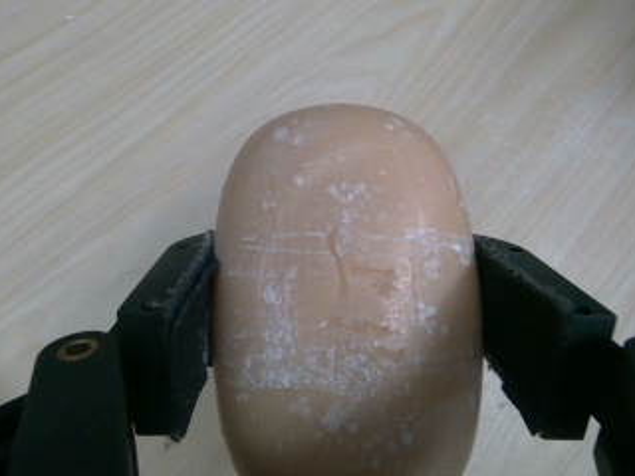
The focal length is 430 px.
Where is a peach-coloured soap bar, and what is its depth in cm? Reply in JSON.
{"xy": [348, 314], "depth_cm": 7.2}
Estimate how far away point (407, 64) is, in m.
0.229
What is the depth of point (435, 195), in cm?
8.0
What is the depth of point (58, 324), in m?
0.176
